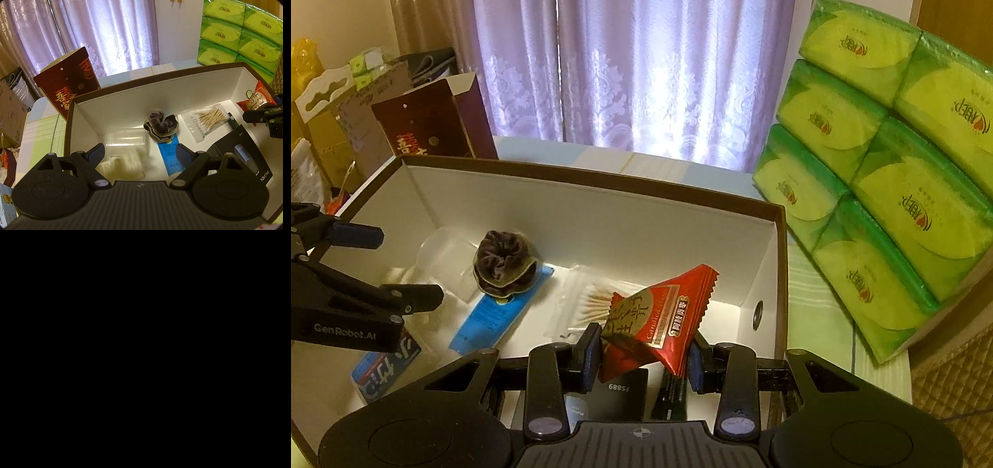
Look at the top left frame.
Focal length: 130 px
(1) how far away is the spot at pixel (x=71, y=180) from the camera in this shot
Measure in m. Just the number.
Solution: 0.057
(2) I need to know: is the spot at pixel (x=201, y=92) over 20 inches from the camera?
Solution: No.
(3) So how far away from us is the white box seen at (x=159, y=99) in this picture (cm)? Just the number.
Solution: 22.6
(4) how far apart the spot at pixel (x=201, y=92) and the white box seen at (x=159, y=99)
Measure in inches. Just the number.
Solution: 3.6
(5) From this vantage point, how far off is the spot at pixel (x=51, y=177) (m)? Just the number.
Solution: 0.055
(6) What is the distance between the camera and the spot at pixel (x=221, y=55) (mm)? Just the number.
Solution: 318
